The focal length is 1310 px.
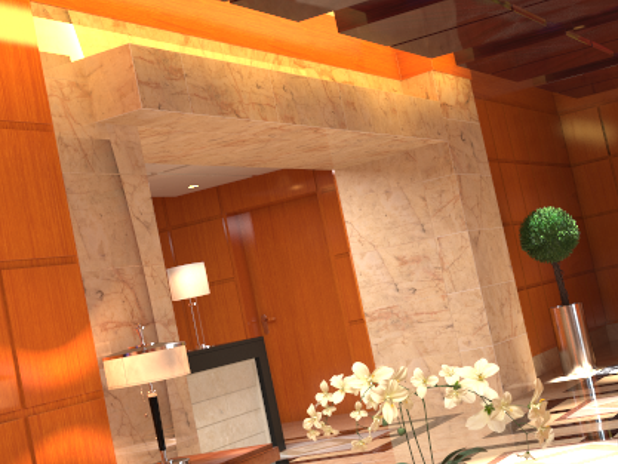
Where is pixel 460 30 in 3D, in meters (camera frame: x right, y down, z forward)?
(1.22, -1.64, 10.75)

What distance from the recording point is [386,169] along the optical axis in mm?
14031

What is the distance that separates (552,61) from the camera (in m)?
13.5

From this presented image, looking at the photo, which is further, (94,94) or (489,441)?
(489,441)

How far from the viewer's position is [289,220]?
53.6ft

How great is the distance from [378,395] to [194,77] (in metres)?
5.06

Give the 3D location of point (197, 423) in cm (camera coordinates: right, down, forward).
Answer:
(-100, 172, 1181)

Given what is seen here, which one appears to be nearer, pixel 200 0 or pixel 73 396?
pixel 73 396

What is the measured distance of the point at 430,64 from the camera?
13.8 m

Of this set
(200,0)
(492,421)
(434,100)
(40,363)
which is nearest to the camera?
(492,421)

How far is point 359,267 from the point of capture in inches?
558

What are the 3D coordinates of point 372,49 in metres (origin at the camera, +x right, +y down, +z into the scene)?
(0.64, -1.84, 13.30)

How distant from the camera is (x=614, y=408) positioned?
11.4 m

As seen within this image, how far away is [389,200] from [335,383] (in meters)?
9.74

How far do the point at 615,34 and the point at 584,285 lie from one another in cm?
721

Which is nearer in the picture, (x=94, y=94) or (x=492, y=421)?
(x=492, y=421)

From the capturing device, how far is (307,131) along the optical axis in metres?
10.7

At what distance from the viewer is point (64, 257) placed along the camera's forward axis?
760 centimetres

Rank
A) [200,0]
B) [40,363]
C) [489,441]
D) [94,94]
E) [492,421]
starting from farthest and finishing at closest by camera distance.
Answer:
[489,441]
[200,0]
[94,94]
[40,363]
[492,421]

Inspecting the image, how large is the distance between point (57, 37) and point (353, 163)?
631 centimetres

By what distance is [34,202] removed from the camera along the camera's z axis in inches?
292

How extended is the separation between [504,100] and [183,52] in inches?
345

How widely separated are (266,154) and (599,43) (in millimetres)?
3608
